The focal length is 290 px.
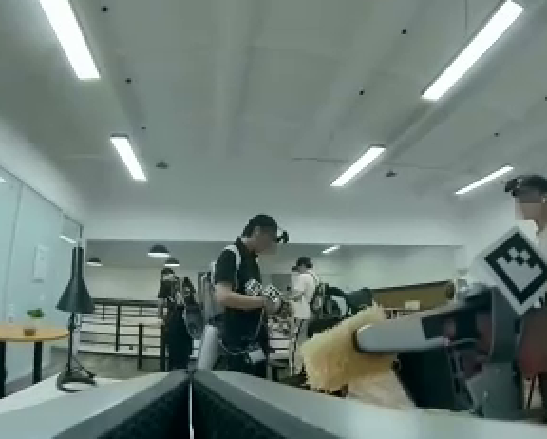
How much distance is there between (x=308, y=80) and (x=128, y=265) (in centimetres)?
466.1

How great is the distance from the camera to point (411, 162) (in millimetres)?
5557

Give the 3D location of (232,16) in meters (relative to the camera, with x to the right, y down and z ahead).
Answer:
(-0.304, -2.095, 2.624)

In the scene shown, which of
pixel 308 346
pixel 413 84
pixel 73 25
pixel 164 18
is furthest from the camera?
pixel 413 84

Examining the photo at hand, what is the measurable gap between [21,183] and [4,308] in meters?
1.525

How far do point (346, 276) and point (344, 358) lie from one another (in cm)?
631.4

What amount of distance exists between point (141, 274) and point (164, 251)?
67.6cm

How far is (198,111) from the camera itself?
4.010 metres

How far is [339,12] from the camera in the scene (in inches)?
106.70

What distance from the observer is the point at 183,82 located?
3422 millimetres

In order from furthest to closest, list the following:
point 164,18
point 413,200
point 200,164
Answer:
point 413,200 > point 200,164 > point 164,18

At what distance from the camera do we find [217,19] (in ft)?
8.626

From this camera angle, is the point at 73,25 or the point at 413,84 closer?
the point at 73,25

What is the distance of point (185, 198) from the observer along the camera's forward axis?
5.391 meters

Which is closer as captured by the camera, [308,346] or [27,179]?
[308,346]

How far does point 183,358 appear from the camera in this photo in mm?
3568

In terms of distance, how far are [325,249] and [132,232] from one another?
3.995m

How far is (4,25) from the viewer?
172.1 centimetres

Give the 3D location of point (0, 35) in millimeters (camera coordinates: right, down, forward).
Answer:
(-2661, -2052, 1814)

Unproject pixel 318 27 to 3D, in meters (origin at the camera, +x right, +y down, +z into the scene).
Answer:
(0.577, -2.045, 2.886)

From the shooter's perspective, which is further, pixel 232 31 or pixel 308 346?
pixel 232 31

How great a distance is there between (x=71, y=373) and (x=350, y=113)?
458.2 centimetres

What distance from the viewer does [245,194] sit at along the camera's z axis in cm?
566.4
